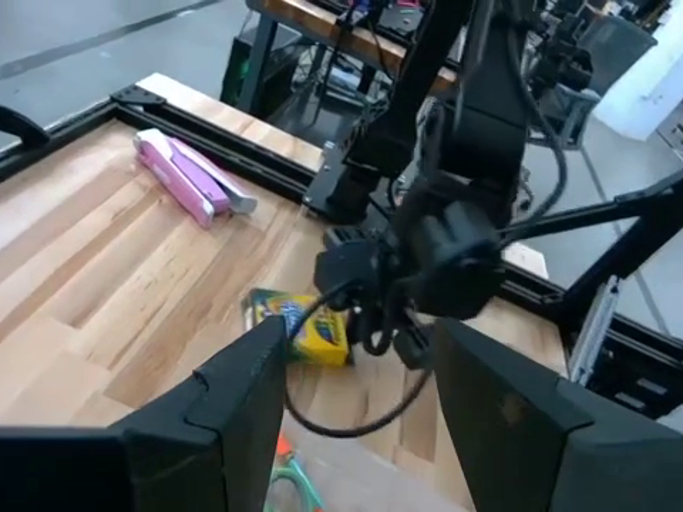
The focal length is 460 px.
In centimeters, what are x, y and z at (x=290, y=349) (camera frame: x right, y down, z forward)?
(-5.2, 9.5, 46.7)

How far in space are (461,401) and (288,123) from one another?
2466 millimetres

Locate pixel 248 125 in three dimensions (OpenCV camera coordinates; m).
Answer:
(-0.159, -0.221, 0.778)

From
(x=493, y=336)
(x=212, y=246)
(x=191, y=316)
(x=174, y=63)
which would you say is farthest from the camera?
(x=174, y=63)

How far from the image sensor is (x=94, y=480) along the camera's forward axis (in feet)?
0.109

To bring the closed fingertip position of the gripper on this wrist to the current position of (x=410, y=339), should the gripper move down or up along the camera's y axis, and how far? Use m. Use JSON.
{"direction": "down", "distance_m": 0.054}

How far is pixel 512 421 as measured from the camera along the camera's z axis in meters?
0.070

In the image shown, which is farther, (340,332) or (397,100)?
(397,100)

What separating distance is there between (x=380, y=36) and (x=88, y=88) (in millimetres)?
1575

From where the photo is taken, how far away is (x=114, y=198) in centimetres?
55.2

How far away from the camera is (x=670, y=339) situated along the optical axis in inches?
29.73

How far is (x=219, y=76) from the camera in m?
2.890

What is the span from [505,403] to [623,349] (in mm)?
751

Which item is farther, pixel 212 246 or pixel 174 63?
pixel 174 63

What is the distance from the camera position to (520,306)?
2.295 ft

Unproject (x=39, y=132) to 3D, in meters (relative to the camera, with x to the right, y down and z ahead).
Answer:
(-0.363, -0.148, 0.537)

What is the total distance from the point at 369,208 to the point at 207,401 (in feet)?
2.061

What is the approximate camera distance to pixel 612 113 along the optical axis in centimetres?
474.5

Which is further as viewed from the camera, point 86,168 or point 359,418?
point 86,168

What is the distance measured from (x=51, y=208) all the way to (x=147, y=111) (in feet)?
0.806

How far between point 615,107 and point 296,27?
4.365 meters

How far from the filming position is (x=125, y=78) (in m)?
2.458

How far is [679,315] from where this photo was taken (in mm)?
2792

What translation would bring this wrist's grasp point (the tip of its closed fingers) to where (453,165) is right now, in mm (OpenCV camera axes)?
(79, -89, 245)

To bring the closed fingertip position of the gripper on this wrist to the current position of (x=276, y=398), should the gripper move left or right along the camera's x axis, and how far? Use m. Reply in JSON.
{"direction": "left", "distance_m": 0.019}

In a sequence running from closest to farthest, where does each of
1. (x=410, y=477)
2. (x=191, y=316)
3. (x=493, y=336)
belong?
1. (x=410, y=477)
2. (x=191, y=316)
3. (x=493, y=336)

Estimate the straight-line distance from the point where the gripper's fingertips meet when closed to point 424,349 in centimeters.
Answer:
31.2
